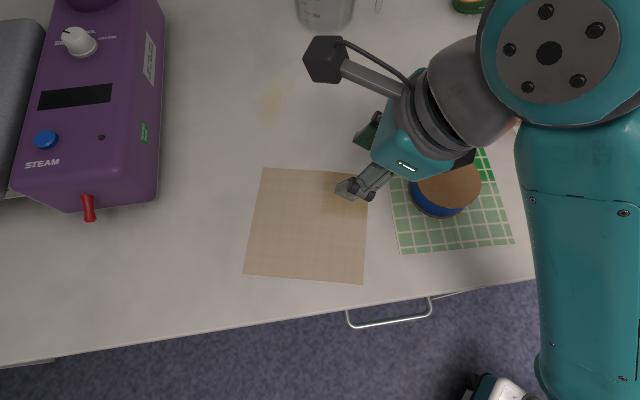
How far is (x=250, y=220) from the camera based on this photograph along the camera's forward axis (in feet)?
1.347

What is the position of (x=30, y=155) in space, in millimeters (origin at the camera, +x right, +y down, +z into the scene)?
(-322, -49, 345)

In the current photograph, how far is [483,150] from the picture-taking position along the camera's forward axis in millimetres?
449

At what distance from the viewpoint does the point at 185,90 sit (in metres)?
0.494

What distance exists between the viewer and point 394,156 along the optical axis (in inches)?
9.26

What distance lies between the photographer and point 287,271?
384mm

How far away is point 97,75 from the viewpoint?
1.276ft

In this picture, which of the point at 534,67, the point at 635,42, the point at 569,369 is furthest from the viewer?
the point at 569,369

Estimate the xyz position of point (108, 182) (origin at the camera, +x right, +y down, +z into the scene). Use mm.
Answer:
(-238, -20, 350)

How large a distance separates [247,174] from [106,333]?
25.1 centimetres

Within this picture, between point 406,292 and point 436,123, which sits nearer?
point 436,123

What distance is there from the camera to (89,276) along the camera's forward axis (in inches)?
15.08

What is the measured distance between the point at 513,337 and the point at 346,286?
3.750 ft

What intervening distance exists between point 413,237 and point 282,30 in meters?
0.418

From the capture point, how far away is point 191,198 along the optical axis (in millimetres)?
423

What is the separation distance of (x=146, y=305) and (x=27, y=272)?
16.1cm

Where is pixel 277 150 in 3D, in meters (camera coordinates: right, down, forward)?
(-0.062, -0.072, 0.451)

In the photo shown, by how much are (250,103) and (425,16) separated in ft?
1.163

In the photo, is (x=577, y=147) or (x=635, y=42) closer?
(x=635, y=42)

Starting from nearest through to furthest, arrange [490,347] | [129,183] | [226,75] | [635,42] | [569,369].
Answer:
[635,42]
[569,369]
[129,183]
[226,75]
[490,347]

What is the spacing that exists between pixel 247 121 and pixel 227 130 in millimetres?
33

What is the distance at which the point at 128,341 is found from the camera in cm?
35.5

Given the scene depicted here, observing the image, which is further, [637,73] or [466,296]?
[466,296]
